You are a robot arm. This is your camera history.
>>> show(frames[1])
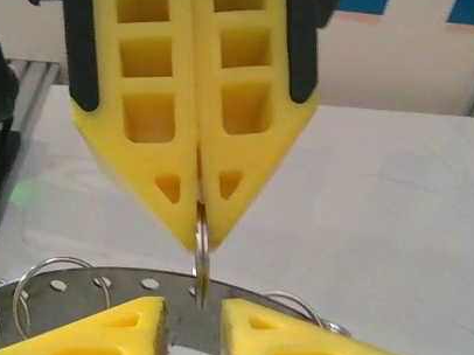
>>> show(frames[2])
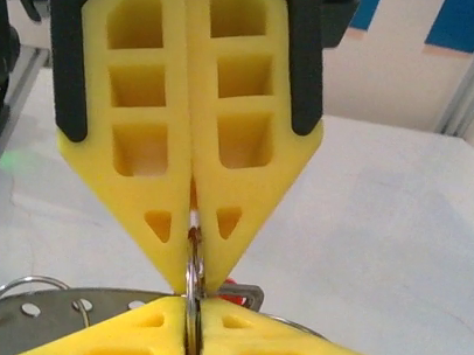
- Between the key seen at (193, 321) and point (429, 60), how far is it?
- Estimated: 830 mm.
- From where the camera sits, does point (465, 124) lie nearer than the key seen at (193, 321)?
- nope
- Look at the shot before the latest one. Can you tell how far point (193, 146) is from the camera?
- Close to 92 mm.
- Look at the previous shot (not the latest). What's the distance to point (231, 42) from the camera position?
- Point (231, 42) sits about 93 mm away.
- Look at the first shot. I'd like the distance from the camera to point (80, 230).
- Depth: 411 mm.
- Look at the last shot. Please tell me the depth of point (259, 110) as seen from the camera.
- 86 mm or so.
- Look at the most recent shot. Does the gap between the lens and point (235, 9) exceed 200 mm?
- nope
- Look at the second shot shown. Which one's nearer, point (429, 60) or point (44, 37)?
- Point (44, 37), it seems.
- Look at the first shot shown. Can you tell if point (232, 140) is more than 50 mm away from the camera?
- yep
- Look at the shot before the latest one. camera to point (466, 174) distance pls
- 626 mm.
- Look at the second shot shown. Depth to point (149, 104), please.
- 93 mm from the camera.
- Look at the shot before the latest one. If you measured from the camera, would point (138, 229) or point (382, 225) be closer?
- It's point (138, 229).
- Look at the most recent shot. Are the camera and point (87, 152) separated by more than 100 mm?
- nope
